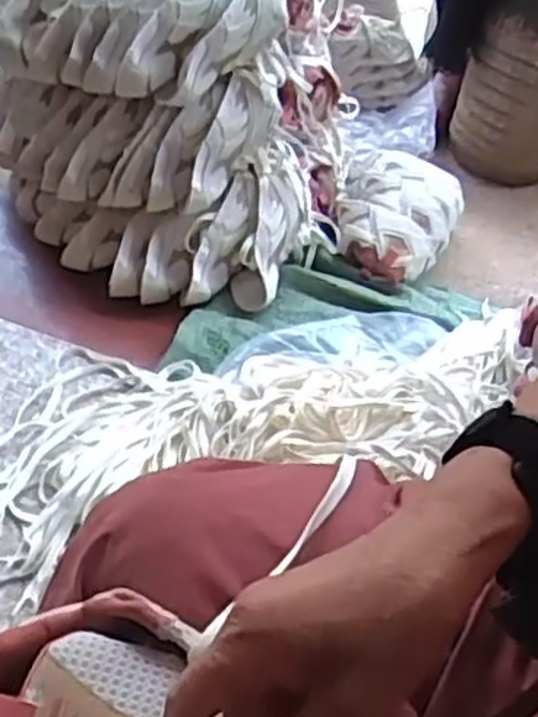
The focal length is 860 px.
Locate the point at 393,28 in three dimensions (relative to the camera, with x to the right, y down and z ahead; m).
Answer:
(0.236, -0.623, 1.595)

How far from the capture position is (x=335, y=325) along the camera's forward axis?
3.591ft

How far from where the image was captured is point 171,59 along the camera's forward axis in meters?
0.99

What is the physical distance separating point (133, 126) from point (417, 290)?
422 mm

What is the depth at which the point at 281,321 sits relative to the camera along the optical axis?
110.9cm

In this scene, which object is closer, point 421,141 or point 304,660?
point 304,660

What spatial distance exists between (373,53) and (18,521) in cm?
107.2

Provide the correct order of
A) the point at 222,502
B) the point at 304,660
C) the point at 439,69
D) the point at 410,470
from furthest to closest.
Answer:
the point at 439,69 > the point at 410,470 > the point at 222,502 > the point at 304,660

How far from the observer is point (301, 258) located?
1.17 m

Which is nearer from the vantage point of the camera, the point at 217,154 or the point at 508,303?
the point at 217,154

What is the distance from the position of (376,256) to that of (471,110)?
489mm

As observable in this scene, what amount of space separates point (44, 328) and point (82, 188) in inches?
7.48

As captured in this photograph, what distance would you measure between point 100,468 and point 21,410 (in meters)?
0.17

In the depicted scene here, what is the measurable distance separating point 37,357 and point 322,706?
829 millimetres

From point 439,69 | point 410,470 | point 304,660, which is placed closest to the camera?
point 304,660

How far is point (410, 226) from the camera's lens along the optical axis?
3.692 ft

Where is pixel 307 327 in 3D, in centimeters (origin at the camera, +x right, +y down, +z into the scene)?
(4.9, -4.0, 107.7)

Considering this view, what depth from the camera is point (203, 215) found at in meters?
1.08

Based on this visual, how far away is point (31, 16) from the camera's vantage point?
41.04 inches

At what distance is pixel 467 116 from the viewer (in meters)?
1.47

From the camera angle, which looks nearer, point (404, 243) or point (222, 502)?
point (222, 502)

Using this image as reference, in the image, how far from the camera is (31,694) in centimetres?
35.6

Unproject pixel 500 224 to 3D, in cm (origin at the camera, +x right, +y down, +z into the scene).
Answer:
(37.3, -21.5, 136.2)
